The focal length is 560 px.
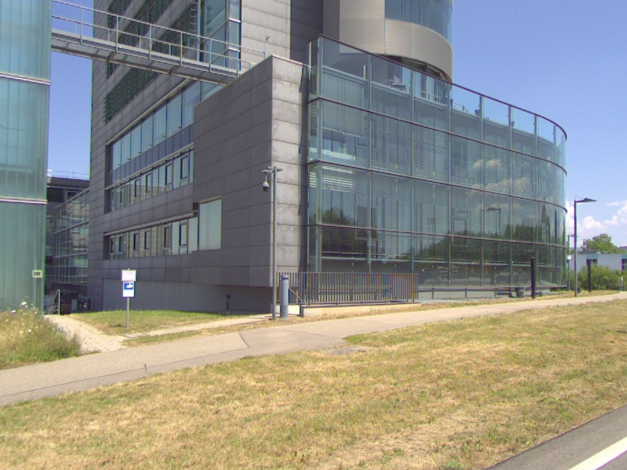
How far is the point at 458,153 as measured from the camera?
28.6 m

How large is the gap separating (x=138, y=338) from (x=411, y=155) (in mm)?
14006

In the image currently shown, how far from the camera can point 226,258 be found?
21.9m

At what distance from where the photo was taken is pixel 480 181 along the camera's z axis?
27.5m

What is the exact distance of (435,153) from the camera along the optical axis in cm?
2446

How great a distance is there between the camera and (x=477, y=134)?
1045 inches

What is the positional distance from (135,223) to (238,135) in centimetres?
1757

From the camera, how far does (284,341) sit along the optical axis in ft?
40.9

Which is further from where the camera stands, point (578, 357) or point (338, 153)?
point (338, 153)

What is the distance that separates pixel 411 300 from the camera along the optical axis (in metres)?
20.9

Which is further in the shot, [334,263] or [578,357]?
[334,263]

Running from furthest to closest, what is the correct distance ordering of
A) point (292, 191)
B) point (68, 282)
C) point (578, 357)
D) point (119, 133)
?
point (68, 282)
point (119, 133)
point (292, 191)
point (578, 357)

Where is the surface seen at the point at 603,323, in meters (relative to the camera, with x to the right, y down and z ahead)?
(6.98, 2.07, 13.95)

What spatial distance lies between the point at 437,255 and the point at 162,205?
51.9ft

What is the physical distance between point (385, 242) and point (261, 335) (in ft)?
38.5

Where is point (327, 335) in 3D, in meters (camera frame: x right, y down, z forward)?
(0.33, 2.26, 13.08)

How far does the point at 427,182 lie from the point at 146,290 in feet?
61.6

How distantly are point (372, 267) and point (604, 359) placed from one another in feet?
45.4

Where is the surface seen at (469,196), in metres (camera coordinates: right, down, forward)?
(7.28, -1.72, 26.84)

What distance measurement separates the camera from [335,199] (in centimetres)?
2053

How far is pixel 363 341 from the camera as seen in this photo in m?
12.0

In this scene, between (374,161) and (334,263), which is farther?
(374,161)

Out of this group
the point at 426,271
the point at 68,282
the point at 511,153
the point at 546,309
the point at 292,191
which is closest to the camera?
the point at 546,309
